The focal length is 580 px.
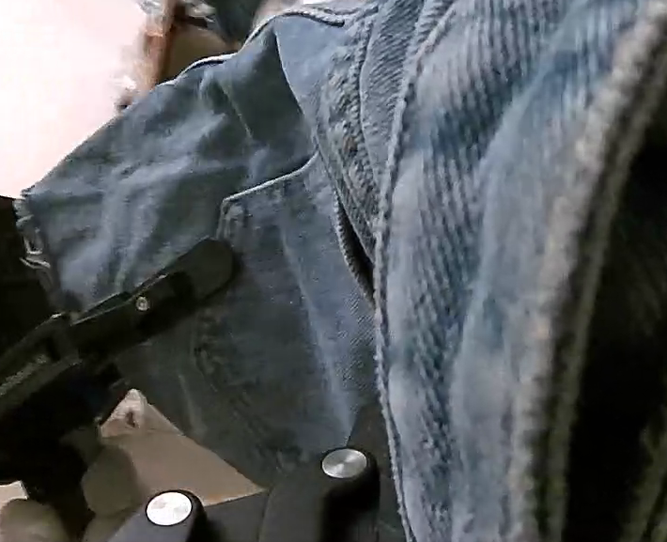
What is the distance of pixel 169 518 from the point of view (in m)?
0.082

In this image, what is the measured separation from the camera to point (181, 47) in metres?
2.116

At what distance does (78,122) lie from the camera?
2.130 meters

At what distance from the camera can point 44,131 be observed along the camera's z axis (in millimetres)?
2075

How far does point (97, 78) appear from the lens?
2.153 m
